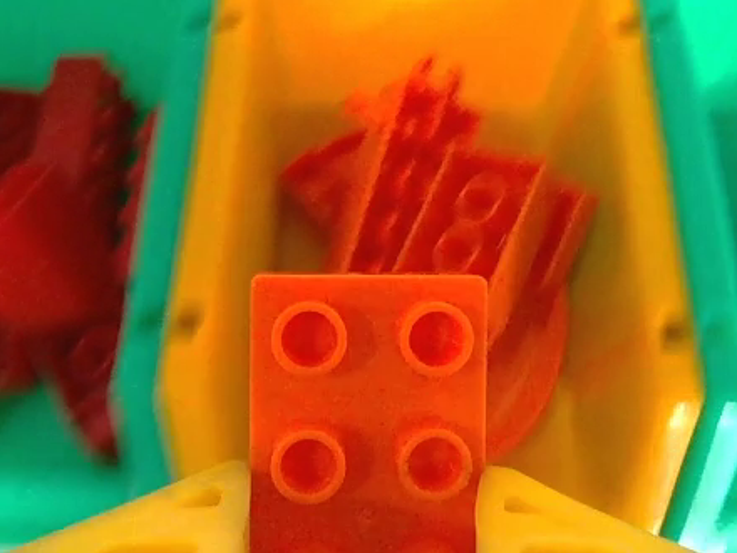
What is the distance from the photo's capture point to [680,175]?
0.540 feet

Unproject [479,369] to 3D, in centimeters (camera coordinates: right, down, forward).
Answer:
(1.4, 1.2, 8.5)

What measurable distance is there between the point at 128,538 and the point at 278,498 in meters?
0.02

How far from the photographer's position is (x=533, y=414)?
0.21 metres

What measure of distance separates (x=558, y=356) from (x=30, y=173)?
6.86 inches

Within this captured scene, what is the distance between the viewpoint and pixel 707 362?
0.15 meters

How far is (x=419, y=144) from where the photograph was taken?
8.18 inches

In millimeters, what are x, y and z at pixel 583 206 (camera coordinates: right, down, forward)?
(65, -21, 198)

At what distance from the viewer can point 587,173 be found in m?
0.21

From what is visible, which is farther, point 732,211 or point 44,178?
point 732,211

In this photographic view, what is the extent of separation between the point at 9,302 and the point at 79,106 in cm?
7.5

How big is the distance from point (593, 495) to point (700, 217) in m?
0.08

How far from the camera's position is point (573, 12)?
0.21m

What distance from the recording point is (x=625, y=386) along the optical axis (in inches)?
6.61

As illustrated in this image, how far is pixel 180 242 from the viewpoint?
0.16 m

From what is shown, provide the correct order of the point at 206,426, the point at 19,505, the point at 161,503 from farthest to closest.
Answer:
the point at 19,505, the point at 206,426, the point at 161,503

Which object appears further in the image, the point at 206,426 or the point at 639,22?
the point at 639,22

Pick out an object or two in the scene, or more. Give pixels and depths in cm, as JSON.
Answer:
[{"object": "orange lego", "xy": [371, 449], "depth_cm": 8.5}]
